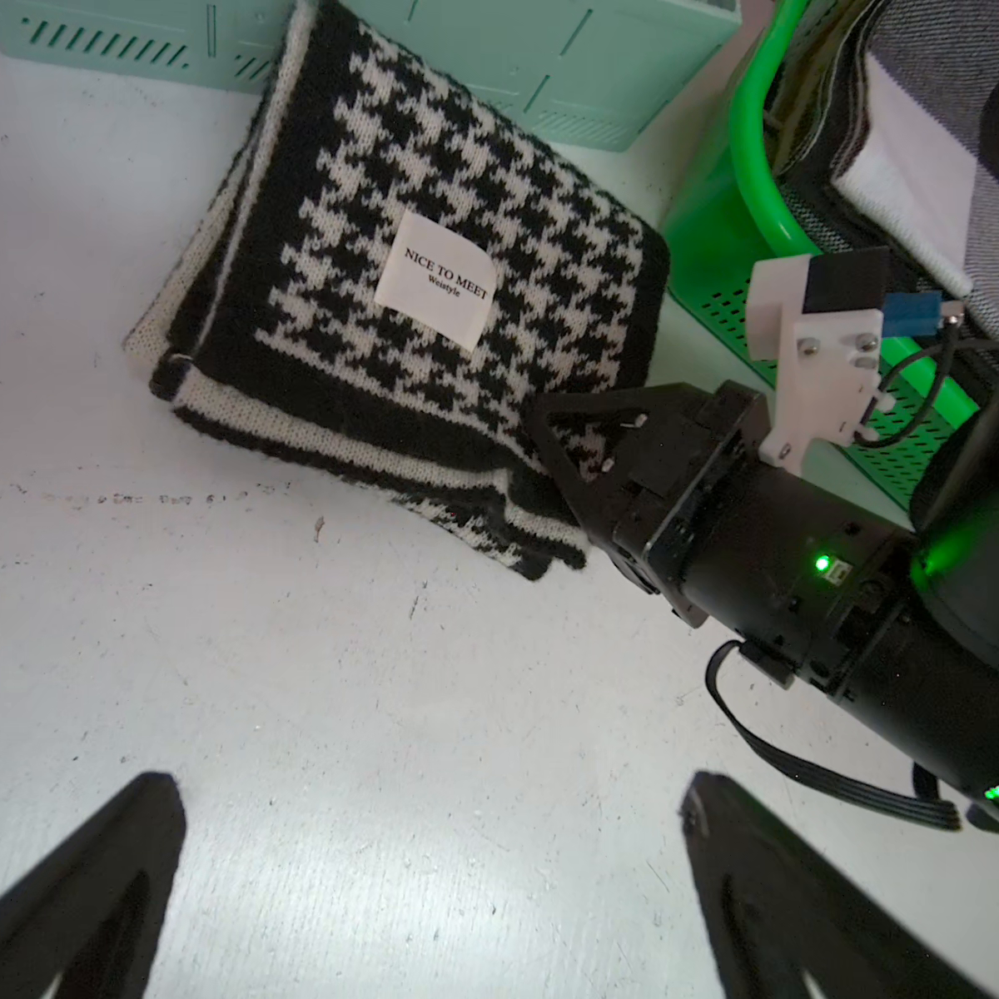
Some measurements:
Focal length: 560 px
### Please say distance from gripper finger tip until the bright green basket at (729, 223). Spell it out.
two hundred ninety-nine millimetres

